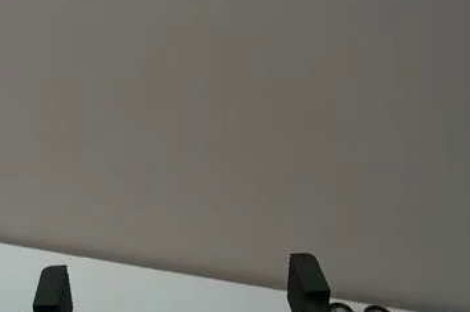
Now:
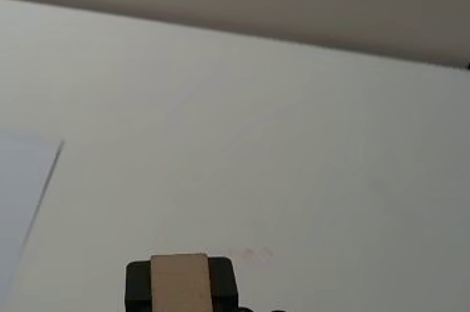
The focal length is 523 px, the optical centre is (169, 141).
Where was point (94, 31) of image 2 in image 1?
[167, 299]
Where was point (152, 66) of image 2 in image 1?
out of view
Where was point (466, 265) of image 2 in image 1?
out of view
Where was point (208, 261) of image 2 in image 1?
on the gripper
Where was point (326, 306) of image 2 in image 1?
out of view
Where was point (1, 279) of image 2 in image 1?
out of view
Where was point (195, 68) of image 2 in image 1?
out of view
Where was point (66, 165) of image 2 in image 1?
out of view
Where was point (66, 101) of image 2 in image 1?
out of view
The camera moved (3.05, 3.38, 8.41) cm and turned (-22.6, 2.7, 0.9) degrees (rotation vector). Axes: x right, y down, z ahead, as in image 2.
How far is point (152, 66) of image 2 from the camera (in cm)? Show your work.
In image 1: out of view, so can't triangulate
Depth by eye ~ 34.4 cm
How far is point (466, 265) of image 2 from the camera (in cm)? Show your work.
In image 1: out of view, so can't triangulate
Depth by eye ~ 26.0 cm
